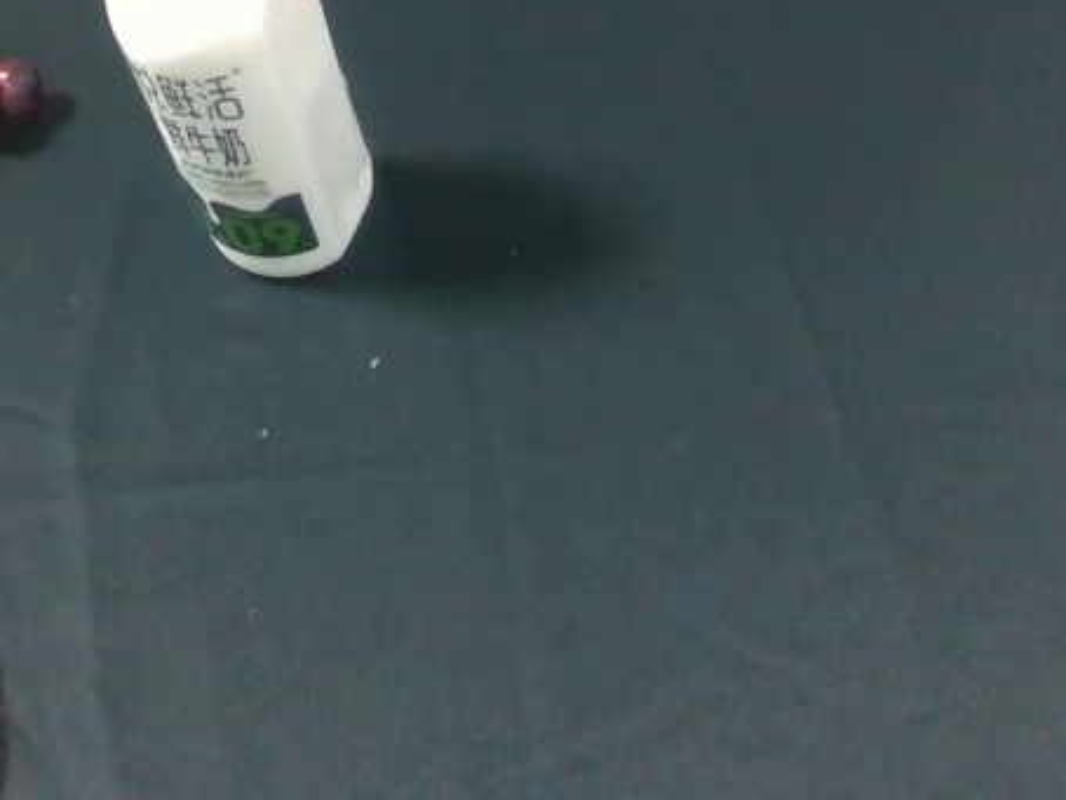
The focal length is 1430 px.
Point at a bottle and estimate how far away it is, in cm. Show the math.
Position in the image: (214, 3)
Opposite edges: (133, 70), (320, 7)
Size in pixels = sqrt((320 - 133)**2 + (70 - 7)**2) = 197 px
Actual size ~ 5.6 cm
Distance from the camera = focal length * actual size / size in pixels = 1430 * 5.6 / 197 = 40.6 cm
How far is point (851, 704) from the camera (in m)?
0.36
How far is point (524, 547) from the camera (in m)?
0.40
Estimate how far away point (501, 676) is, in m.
0.38
